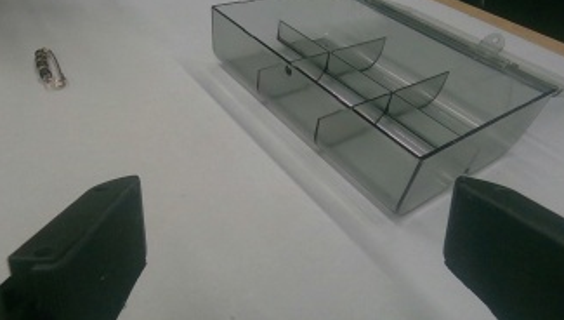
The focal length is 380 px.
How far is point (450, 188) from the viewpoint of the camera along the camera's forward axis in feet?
0.720

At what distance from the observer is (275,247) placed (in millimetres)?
173

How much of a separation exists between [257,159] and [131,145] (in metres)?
0.074

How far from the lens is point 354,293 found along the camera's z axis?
0.161 m

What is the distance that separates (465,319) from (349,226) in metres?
0.061

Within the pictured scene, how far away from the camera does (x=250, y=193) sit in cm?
19.6

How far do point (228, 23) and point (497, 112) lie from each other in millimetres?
183

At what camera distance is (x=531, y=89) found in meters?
0.233

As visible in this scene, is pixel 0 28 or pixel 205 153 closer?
pixel 205 153

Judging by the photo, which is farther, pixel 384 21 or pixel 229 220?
pixel 384 21

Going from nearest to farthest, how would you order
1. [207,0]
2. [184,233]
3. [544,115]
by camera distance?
1. [184,233]
2. [544,115]
3. [207,0]

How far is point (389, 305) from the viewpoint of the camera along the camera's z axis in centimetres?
15.9

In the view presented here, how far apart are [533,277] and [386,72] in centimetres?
25.1

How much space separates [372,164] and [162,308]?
0.116 meters

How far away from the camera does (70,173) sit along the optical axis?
19.0 centimetres

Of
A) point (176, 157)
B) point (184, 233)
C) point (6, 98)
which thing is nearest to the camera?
point (184, 233)

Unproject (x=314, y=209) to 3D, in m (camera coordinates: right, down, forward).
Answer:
(0.016, 0.025, 0.195)

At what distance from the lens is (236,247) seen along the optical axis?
6.70 inches

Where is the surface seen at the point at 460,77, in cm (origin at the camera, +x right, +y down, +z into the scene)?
(12.0, -5.6, 26.6)

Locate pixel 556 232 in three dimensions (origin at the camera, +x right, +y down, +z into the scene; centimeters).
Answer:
(4.9, 1.3, 7.1)

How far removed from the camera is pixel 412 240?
0.615ft

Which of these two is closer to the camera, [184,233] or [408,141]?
[184,233]

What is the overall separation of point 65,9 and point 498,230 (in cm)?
39.2
